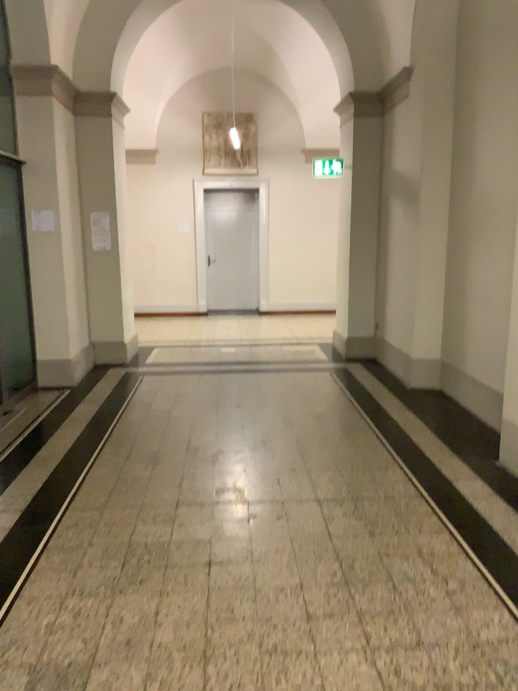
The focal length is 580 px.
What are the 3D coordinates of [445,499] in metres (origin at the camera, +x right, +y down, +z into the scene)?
(1.10, 0.95, 3.39)

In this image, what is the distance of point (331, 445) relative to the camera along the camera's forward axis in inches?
162

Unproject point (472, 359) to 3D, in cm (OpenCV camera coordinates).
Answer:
(179, 18, 482)

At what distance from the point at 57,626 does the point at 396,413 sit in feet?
10.0

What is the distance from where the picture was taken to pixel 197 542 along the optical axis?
2.85 m

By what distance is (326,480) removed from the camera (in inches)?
140

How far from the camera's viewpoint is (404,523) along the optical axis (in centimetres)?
304

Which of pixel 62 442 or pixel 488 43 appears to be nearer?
pixel 62 442

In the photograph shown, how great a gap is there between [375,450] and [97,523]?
1.94 m

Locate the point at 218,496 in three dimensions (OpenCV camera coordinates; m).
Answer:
(-0.23, 0.92, 3.34)

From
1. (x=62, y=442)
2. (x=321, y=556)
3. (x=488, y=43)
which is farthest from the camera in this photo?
(x=488, y=43)

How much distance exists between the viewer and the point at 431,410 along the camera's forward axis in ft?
15.9

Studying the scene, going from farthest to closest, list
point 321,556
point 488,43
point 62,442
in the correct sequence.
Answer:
point 488,43 > point 62,442 > point 321,556

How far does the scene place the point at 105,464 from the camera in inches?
149

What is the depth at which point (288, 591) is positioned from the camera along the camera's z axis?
2457mm

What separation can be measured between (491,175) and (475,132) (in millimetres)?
472

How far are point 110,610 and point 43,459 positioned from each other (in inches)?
69.4

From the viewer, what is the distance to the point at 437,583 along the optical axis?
2.50 meters

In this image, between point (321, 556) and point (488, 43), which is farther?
point (488, 43)

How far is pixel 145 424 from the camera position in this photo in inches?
179

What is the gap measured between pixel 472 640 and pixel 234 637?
2.91 ft

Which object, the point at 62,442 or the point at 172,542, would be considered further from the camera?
the point at 62,442

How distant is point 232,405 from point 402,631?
2907mm
